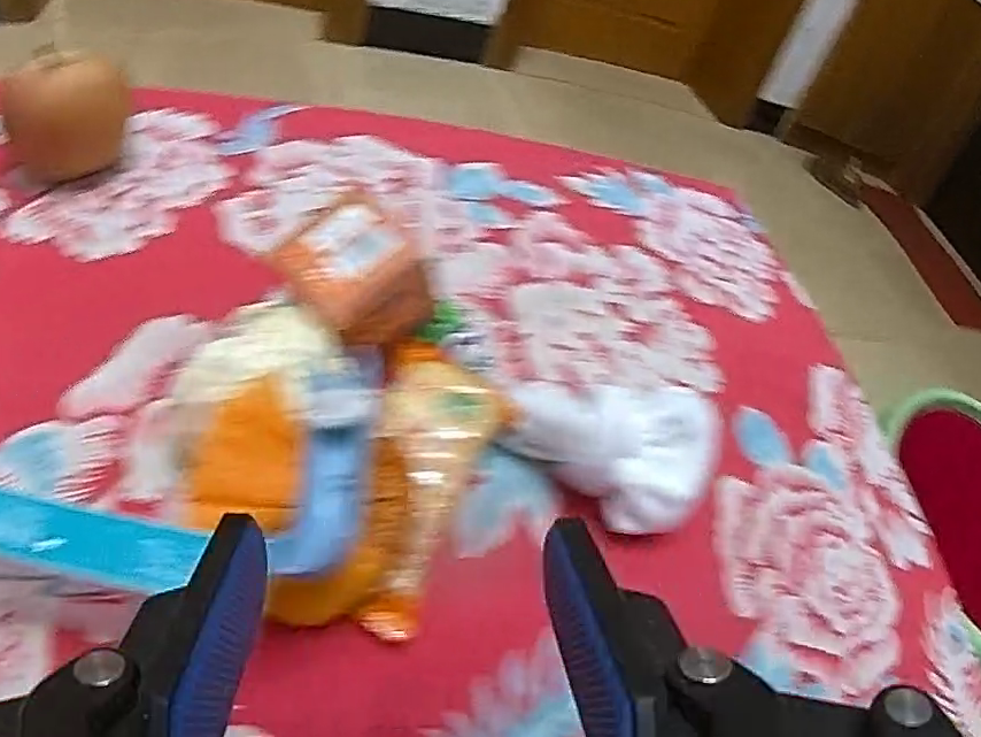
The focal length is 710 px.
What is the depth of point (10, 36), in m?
1.439
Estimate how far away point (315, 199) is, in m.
0.353
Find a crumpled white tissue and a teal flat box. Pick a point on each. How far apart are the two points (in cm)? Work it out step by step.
Crumpled white tissue: at (634, 446), depth ≈ 24.2 cm
Teal flat box: at (54, 531), depth ≈ 15.5 cm
Gap across the image ≈ 16.8 cm
Depth gap = 24.2 - 15.5 = 8.7 cm
Distance = √(gap across the image² + depth gap²) = √(16.8² + 8.7²) = 18.9 cm
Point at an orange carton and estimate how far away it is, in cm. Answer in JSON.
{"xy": [352, 268], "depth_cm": 24.1}
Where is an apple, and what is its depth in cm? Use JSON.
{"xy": [69, 116], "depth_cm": 28.3}
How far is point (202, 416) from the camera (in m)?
0.198
